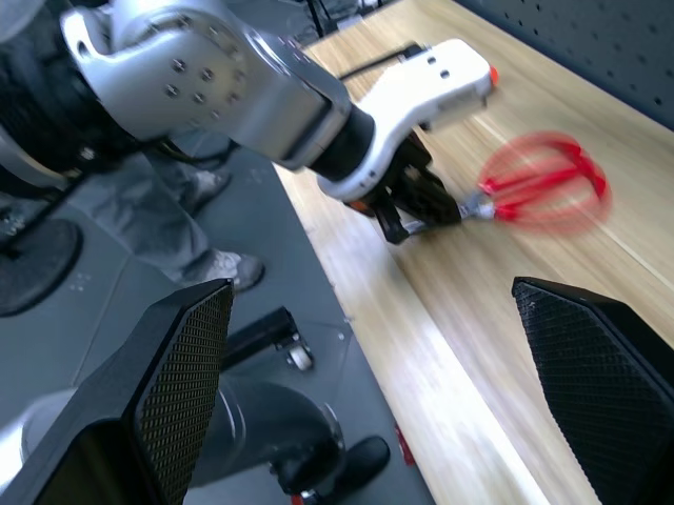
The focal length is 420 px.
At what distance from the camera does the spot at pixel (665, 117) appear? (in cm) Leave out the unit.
33
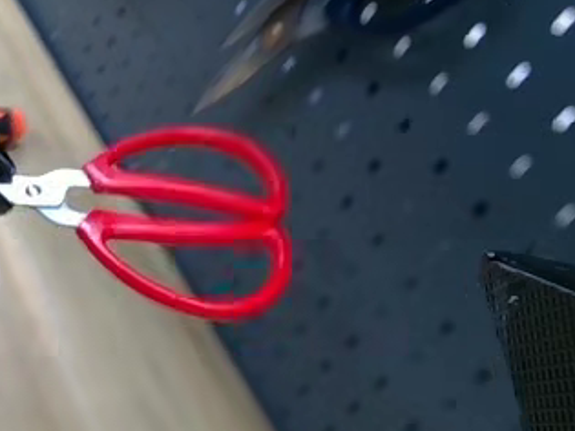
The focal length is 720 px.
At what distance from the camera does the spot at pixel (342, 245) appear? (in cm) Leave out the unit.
35
